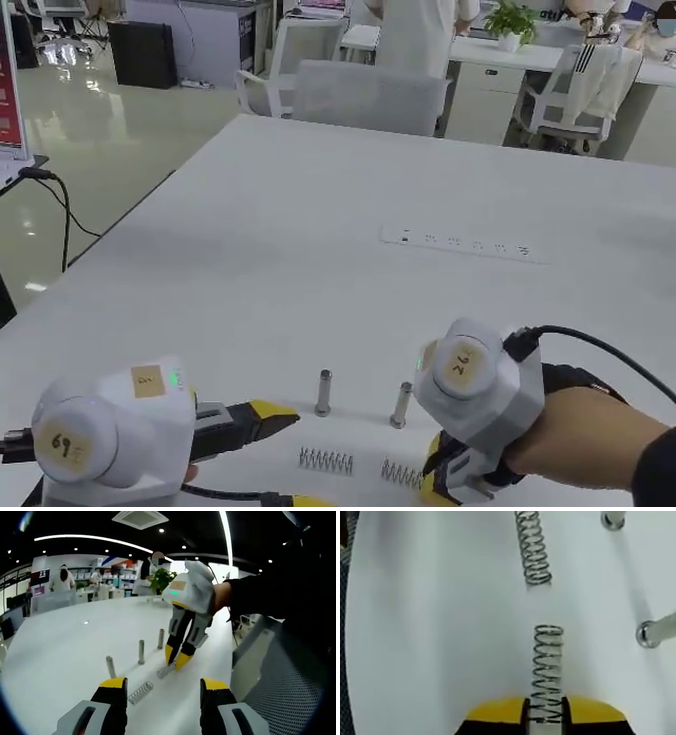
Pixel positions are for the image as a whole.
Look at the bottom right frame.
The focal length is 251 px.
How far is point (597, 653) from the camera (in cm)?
13.7
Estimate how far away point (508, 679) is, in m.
0.133
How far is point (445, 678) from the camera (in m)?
0.133
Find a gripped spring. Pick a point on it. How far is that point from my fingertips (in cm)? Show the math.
Where the fingertips would meet: at (543, 704), depth ≈ 12.5 cm
Gripped spring: at (547, 652), depth ≈ 13.8 cm
Ahead = object depth - fingertip depth = 13.8 - 12.5 = 1.3 cm
Right of the fingertips ≈ 0.2 cm
Down from the fingertips ≈ -2.6 cm
Total distance = √(ahead² + right² + down²) = √(1.3² + 0.2² + (-2.6)²) = 2.9 cm
